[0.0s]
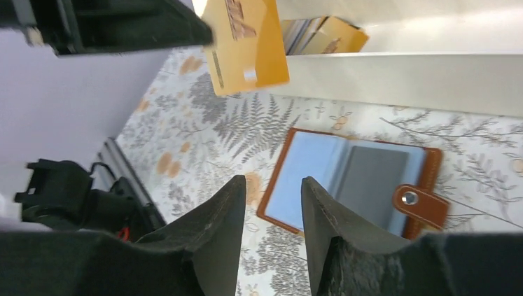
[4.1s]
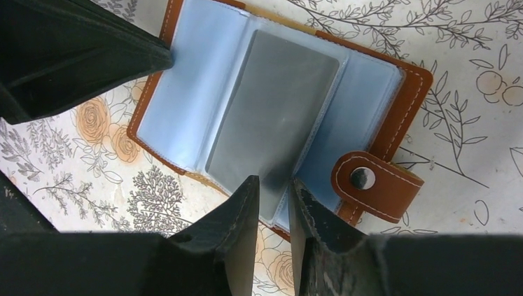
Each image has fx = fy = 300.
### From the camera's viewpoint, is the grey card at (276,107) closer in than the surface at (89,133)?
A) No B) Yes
B) Yes

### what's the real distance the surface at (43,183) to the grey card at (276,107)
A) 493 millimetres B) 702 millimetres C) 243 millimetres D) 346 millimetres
C) 243 millimetres

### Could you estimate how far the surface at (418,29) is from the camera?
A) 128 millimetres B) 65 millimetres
A) 128 millimetres

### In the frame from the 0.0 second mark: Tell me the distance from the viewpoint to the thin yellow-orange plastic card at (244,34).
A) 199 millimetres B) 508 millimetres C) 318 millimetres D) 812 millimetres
A) 199 millimetres

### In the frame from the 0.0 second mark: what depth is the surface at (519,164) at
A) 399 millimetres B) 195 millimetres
B) 195 millimetres

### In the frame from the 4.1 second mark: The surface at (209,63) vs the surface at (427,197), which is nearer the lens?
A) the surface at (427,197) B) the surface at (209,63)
A) the surface at (427,197)

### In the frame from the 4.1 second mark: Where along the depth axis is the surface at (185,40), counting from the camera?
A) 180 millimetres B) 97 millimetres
A) 180 millimetres

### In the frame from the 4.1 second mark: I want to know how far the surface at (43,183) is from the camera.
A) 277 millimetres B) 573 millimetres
A) 277 millimetres

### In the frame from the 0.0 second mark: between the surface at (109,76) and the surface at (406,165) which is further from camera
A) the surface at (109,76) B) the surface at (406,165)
A) the surface at (109,76)

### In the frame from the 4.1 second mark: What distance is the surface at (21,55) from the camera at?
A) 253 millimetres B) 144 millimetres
B) 144 millimetres

